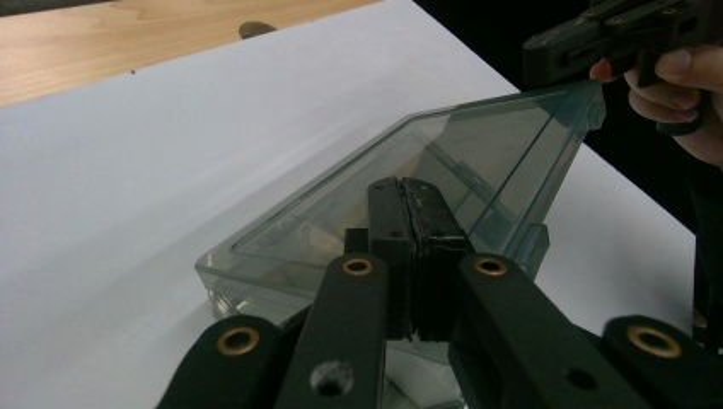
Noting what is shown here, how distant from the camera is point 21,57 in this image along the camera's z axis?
0.265 meters

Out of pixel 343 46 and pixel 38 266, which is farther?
pixel 343 46

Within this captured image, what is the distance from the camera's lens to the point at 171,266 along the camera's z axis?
0.681 ft

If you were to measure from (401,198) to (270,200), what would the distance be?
6.62 inches

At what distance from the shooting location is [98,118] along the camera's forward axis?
239mm

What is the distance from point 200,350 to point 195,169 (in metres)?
0.213

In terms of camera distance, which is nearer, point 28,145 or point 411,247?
point 411,247

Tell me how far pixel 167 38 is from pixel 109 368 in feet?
0.927

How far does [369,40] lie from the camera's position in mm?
418

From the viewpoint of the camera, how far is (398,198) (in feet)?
0.344

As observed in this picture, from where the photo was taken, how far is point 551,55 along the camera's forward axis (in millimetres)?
201

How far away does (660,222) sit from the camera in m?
0.447

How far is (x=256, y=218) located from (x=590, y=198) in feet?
1.216

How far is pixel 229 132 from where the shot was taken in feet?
0.898

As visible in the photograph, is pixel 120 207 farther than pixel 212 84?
No

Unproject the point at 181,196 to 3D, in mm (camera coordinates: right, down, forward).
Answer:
(-113, -5, 232)

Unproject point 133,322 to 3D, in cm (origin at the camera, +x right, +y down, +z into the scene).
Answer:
(-11.6, 6.0, 18.6)
